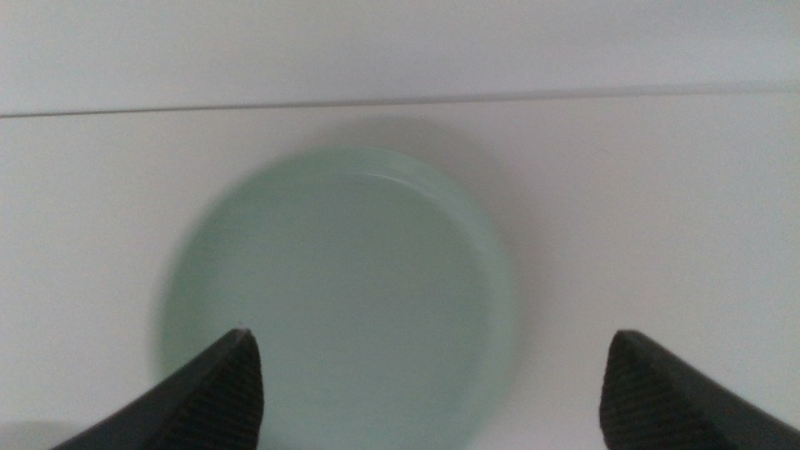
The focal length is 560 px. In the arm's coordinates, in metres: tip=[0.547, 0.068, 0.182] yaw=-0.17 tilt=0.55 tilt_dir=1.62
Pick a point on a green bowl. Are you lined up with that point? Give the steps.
Green bowl: at (345, 260)
Going straight down, the gripper lands at: (459, 347)
Gap right in the image ≈ -0.060 m
Gap up in the image ≈ 0.044 m
Image right, in the arm's axes = (cos(yaw), sin(yaw)) = (cos(-0.17), sin(-0.17)) = (0.986, -0.169)
Image up, in the arm's axes = (-sin(yaw), cos(yaw)) = (0.169, 0.986)
Move = gap right * image right + gap up * image up = -0.060 * (0.986, -0.169) + 0.044 * (0.169, 0.986) = (-0.052, 0.054) m
New position = tip + move = (0.547, 0.068) + (-0.052, 0.054) = (0.495, 0.122) m
Distance to move = sqrt((-0.052)^2 + 0.054^2) = 0.075 m
Lined up (within 0.02 m)? 0.075 >= 0.02, so no
